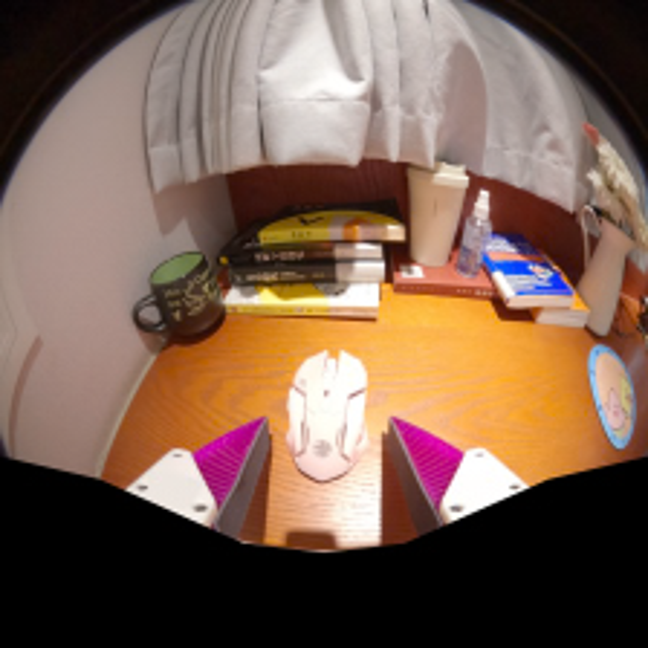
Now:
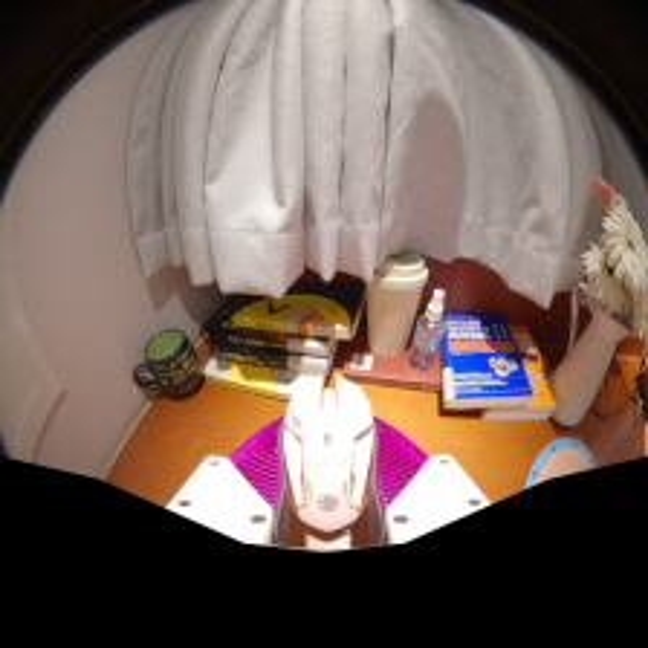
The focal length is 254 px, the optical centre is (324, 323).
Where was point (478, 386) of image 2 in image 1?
[531, 284]
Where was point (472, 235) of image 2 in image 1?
[493, 158]
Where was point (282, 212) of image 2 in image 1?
[359, 85]
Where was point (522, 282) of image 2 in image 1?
[548, 189]
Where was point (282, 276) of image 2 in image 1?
[358, 142]
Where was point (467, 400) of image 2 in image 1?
[526, 297]
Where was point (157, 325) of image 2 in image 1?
[163, 254]
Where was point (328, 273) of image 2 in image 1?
[394, 154]
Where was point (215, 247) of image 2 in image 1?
[272, 118]
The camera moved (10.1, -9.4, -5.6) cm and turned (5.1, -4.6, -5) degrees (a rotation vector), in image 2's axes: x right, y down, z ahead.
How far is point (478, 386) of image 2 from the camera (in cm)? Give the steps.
Same point in image 1: (531, 284)
Lens distortion: too large to triangulate
Depth ≈ 30.4 cm
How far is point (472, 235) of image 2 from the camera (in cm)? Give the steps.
Same point in image 1: (493, 158)
Lens distortion: too large to triangulate
Depth ≈ 34.3 cm
